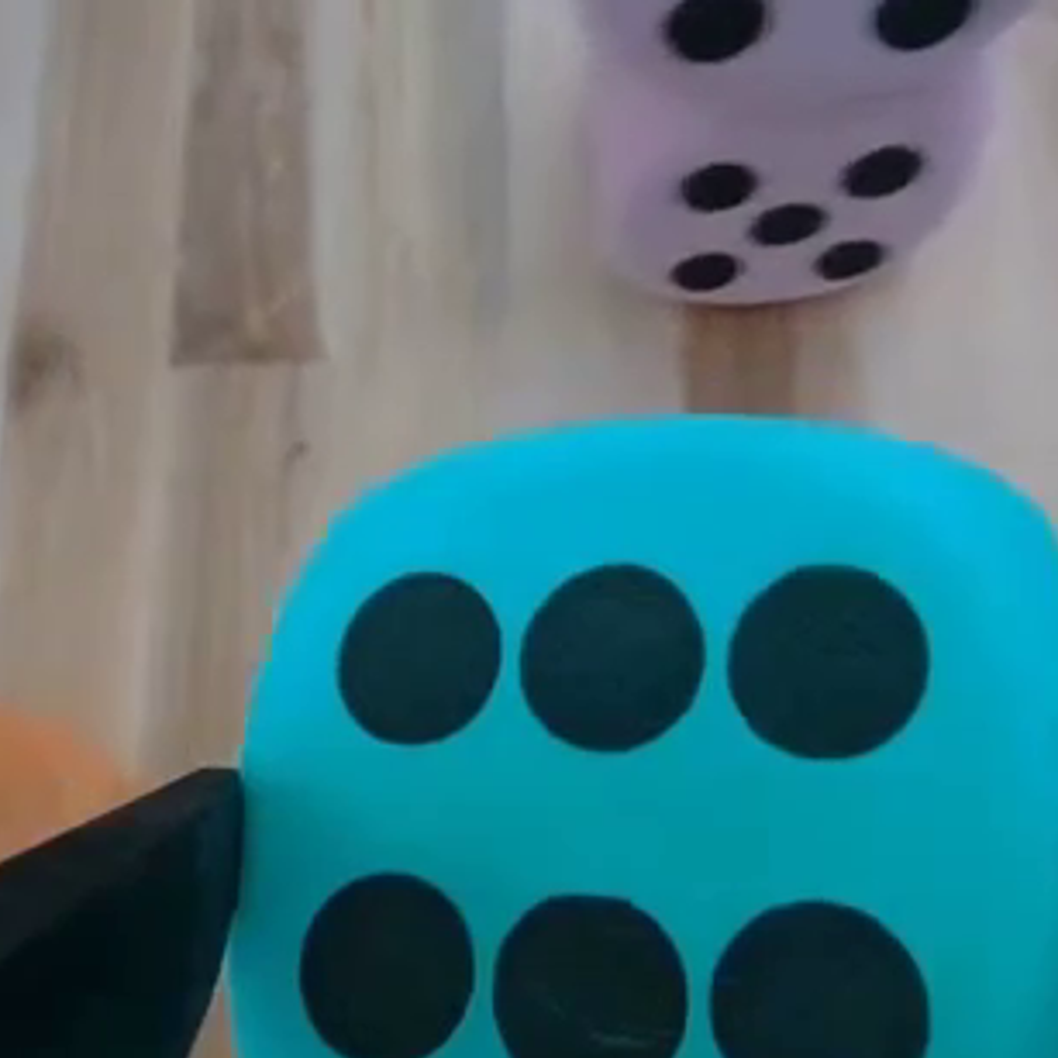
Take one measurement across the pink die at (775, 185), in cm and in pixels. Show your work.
Actual size ≈ 7.7 cm
Edges: (596, 183), (961, 189)
Apparent size = √((961 − 596)² + (189 − 183)²) = 365 px
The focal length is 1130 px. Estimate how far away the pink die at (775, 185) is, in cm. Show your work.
Distance = focal length × actual size / apparent size = 1130 × 7.7 / 365 = 23.8 cm
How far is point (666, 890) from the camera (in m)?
0.09
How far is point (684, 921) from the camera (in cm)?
9.2
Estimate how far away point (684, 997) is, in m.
0.09
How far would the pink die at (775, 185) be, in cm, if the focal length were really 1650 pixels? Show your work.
Distance = focal length × actual size / apparent size = 1650 × 7.7 / 365 = 34.8 cm
